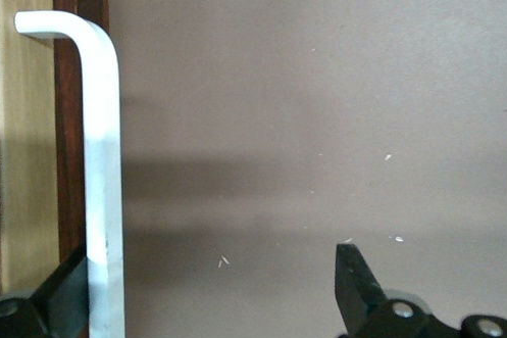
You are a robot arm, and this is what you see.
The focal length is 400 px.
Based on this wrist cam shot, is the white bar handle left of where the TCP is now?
Yes
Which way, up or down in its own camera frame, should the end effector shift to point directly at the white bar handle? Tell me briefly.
Up, in its own frame.
